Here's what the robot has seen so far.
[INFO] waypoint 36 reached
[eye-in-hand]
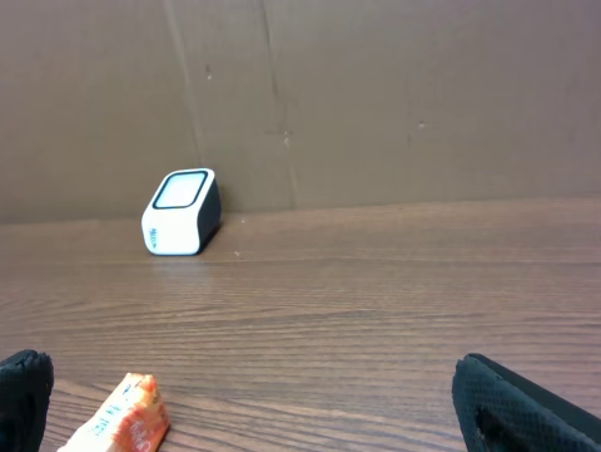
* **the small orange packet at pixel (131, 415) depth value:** 262 mm.
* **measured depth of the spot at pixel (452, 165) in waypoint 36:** 579 mm.
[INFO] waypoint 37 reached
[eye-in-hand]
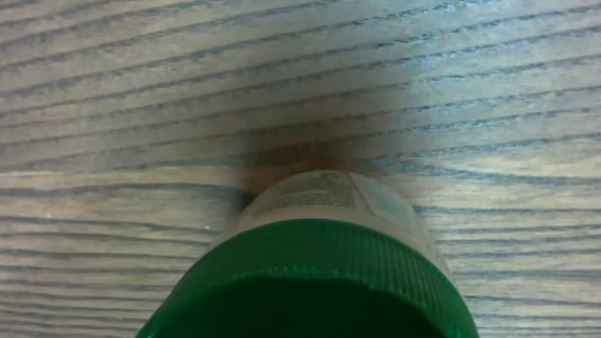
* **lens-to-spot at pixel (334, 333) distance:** 69 mm.
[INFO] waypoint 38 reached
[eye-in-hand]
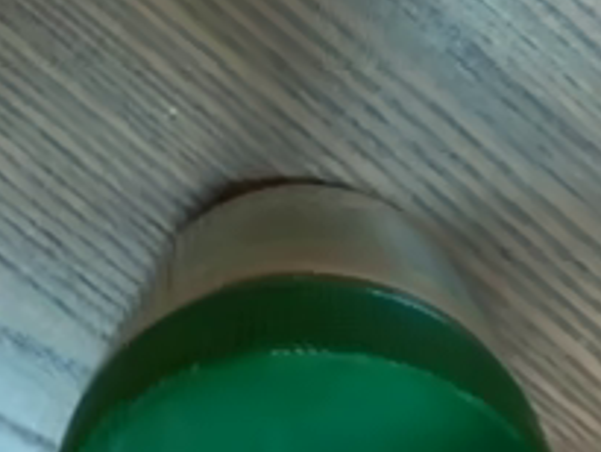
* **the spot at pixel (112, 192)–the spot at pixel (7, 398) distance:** 49 mm.
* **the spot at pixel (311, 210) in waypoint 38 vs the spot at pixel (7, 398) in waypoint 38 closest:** The spot at pixel (311, 210) in waypoint 38.
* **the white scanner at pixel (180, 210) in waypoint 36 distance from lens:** 550 mm.
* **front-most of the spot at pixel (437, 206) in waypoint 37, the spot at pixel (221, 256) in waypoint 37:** The spot at pixel (221, 256) in waypoint 37.
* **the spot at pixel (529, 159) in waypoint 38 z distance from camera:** 182 mm.
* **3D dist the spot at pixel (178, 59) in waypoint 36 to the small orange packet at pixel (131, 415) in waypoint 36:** 504 mm.
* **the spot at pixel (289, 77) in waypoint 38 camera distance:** 178 mm.
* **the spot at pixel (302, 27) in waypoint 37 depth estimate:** 141 mm.
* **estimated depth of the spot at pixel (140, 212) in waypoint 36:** 736 mm.
